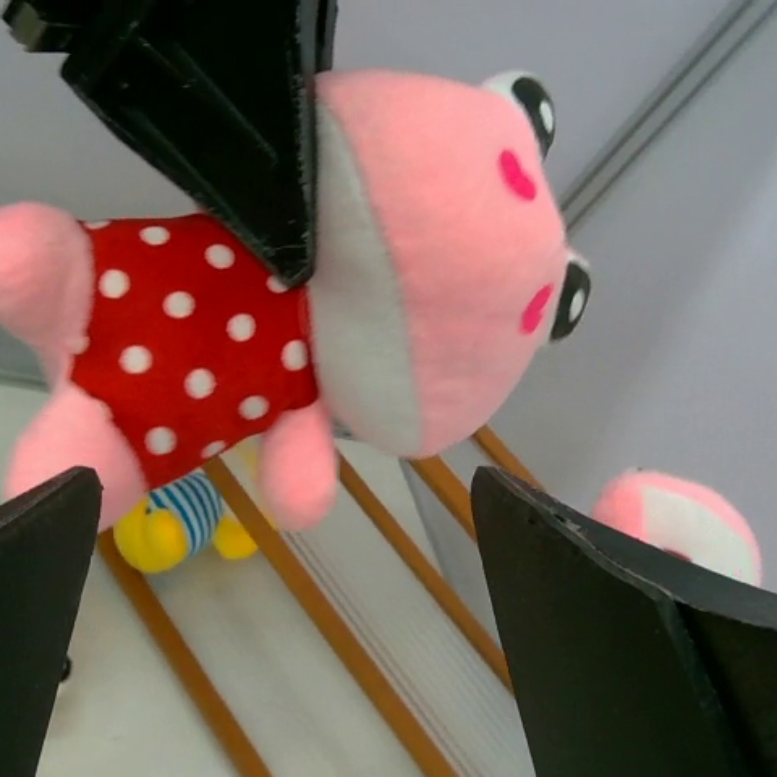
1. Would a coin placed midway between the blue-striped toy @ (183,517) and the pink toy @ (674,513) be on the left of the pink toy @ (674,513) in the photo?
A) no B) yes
B) yes
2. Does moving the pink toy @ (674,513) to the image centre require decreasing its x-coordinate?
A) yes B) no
A) yes
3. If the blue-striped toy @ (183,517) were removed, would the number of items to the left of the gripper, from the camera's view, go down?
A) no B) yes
B) yes
